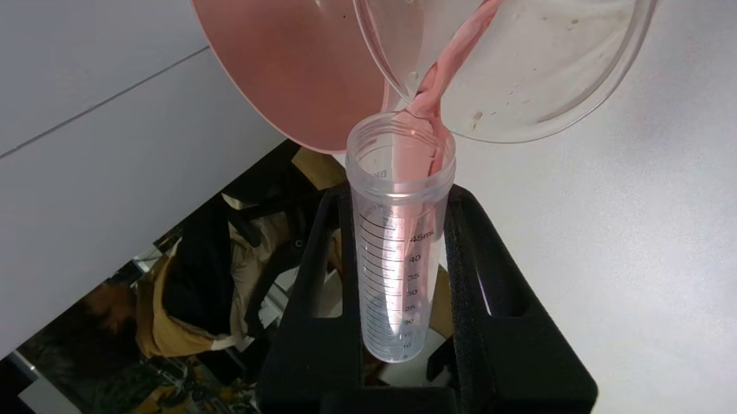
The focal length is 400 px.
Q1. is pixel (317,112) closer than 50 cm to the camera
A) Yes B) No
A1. A

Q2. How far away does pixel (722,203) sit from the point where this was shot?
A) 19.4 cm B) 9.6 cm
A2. A

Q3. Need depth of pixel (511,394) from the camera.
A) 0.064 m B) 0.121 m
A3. A

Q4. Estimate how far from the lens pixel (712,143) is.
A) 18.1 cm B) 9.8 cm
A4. A

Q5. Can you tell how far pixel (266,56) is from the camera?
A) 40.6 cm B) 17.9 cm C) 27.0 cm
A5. C

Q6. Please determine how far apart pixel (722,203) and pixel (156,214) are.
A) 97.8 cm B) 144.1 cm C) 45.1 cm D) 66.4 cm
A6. D

